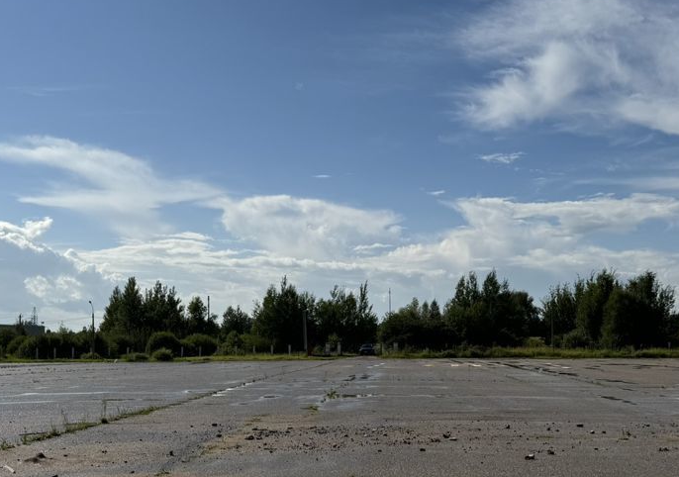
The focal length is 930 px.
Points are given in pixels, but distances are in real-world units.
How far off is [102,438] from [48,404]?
849cm

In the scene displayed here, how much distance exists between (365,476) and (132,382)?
24.6 m

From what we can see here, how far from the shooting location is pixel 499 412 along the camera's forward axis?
17.4 m

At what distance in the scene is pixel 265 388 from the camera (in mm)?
27470

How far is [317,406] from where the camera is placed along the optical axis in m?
19.2

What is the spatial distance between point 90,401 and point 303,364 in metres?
37.7

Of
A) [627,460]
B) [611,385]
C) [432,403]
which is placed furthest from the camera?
[611,385]

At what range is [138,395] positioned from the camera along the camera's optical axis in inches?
948

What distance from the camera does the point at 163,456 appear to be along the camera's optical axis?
11.0m

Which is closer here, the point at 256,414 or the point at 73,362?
the point at 256,414

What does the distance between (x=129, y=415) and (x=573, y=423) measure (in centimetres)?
801

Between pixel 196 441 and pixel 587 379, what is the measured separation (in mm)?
24503

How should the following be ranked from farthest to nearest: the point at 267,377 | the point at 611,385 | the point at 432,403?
the point at 267,377 > the point at 611,385 > the point at 432,403

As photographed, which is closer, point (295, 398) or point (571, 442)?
point (571, 442)

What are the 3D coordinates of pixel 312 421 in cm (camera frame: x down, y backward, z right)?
(311, -1563, -45)

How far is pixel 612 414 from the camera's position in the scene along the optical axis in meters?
17.0

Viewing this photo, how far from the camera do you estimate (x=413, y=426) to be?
47.6 feet

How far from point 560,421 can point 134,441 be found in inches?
280

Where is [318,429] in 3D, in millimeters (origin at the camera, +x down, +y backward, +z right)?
(2920, -13999, -318)

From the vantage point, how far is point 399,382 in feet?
101

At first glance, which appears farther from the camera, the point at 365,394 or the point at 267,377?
the point at 267,377

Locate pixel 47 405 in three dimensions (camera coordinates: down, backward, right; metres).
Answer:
(3.64, -20.49, -6.30)

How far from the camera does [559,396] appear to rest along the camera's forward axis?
22.8 metres
